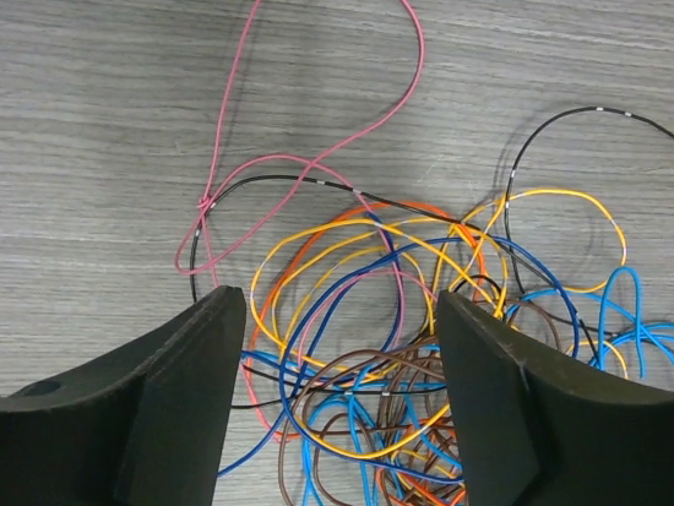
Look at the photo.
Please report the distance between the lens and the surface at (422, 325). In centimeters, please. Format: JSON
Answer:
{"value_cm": 22.2}
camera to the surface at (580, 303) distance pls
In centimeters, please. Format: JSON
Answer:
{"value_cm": 23.1}
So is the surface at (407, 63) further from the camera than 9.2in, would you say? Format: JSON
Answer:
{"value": false}
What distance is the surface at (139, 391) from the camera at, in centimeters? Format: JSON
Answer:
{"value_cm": 7.6}
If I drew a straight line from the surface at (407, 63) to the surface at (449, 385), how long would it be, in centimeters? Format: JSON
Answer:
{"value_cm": 12.3}
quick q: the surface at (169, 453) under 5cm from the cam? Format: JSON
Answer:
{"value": false}
